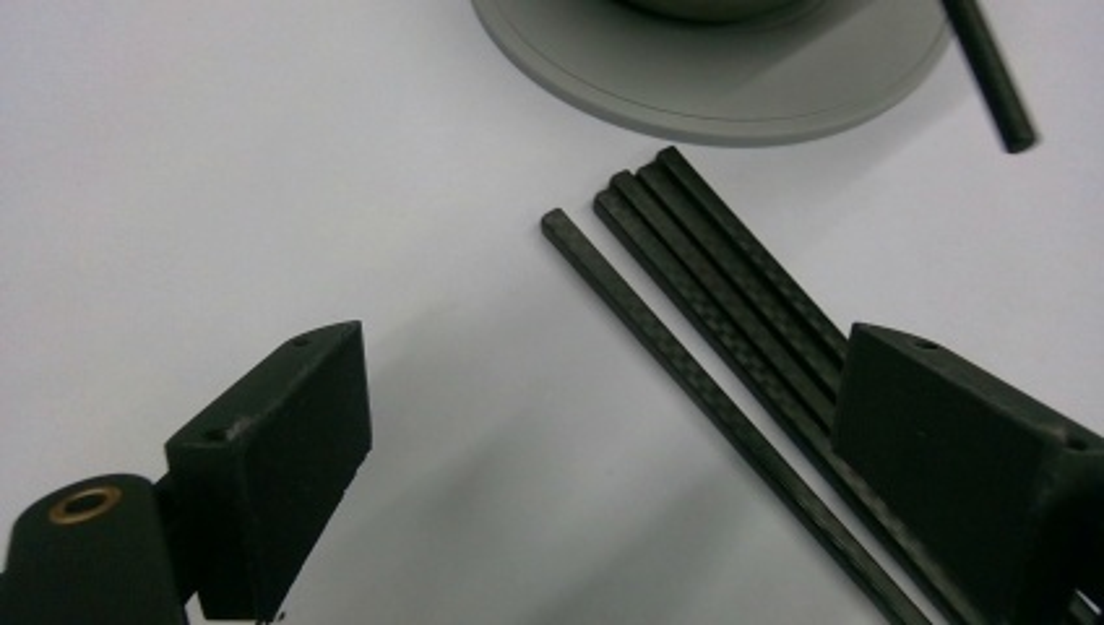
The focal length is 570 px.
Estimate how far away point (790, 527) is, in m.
0.117
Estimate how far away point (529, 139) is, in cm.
15.7
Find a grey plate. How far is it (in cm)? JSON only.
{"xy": [730, 84], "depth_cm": 16.0}
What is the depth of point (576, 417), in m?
0.126
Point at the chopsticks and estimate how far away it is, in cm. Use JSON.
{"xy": [730, 305], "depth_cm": 13.3}
